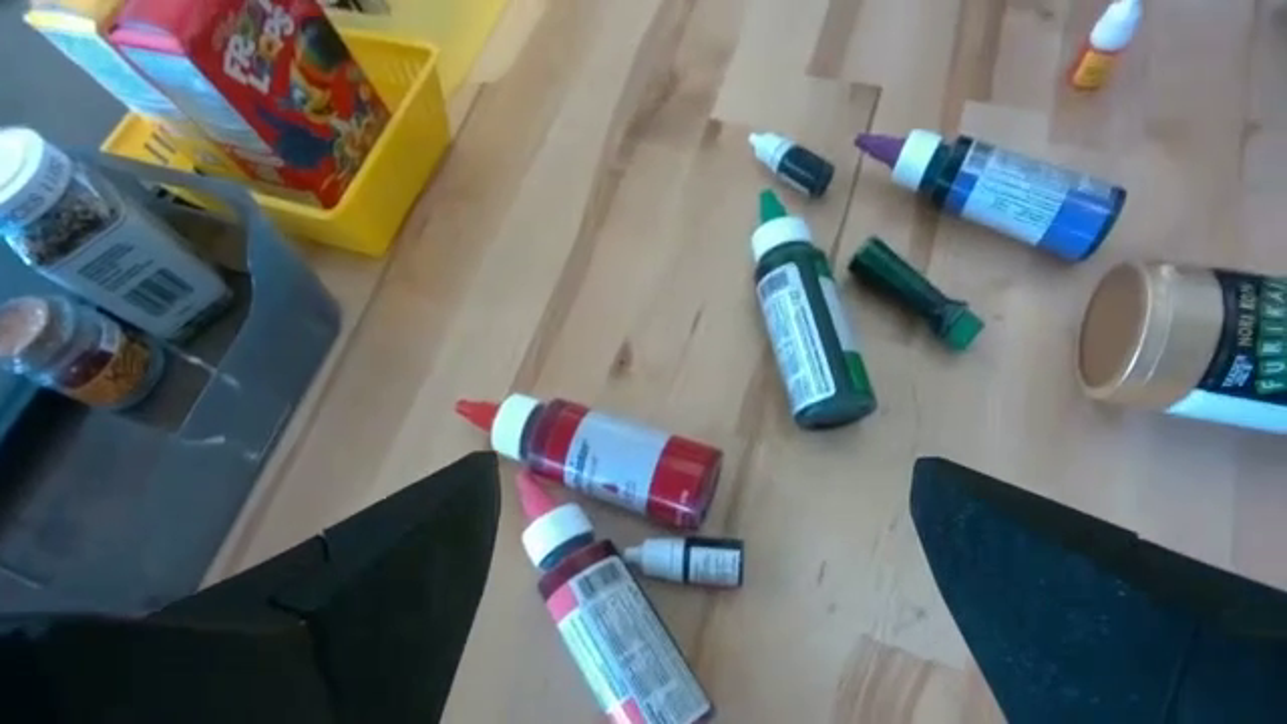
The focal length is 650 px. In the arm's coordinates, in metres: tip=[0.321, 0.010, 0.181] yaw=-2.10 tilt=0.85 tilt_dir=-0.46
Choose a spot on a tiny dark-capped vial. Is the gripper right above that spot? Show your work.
Tiny dark-capped vial: at (682, 560)
Going straight down, the gripper lands at: (709, 619)
Offset right in the picture ≈ -0.009 m
Offset up in the picture ≈ 0.020 m
Picture right, in the arm's axes = (cos(yaw), sin(yaw)) = (cos(-2.10), sin(-2.10)) = (-0.505, -0.863)
Picture up, in the arm's axes = (-sin(yaw), cos(yaw)) = (0.863, -0.505)
Move = offset right × picture right + offset up × picture up = -0.009 × (-0.505, -0.863) + 0.020 × (0.863, -0.505) = (0.022, -0.002) m
Target = tip + move = (0.321, 0.010) + (0.022, -0.002) = (0.343, 0.008) m
Distance to move = √(0.022² + (-0.002)²) = 0.022 m
Lined up (within 0.02 m)? 0.022 ≥ 0.02, so no
